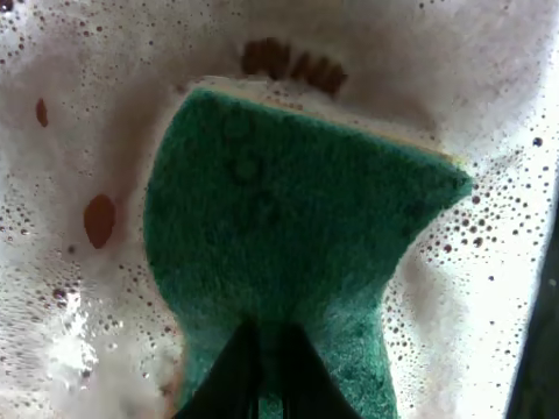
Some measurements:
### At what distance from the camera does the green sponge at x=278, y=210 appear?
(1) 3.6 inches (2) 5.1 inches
1

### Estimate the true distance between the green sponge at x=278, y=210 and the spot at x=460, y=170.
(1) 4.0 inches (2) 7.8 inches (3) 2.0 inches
3

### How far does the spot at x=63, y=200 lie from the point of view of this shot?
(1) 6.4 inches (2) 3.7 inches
2

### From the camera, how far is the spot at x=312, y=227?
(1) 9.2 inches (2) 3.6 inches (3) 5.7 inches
2

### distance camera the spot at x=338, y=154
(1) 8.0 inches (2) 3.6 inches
2

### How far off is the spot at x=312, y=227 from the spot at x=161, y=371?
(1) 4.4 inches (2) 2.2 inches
2

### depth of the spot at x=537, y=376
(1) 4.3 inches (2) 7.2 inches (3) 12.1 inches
1

